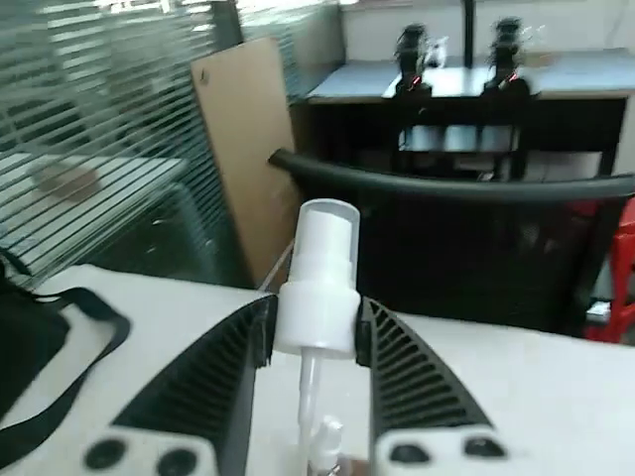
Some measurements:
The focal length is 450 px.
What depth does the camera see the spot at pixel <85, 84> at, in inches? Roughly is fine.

35

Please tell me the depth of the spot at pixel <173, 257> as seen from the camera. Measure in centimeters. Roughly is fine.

121

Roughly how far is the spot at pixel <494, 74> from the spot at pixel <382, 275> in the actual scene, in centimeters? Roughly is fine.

59

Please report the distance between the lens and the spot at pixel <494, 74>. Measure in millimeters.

1035

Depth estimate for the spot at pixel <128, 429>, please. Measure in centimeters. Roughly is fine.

8

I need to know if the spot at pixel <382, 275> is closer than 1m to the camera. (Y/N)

Y.

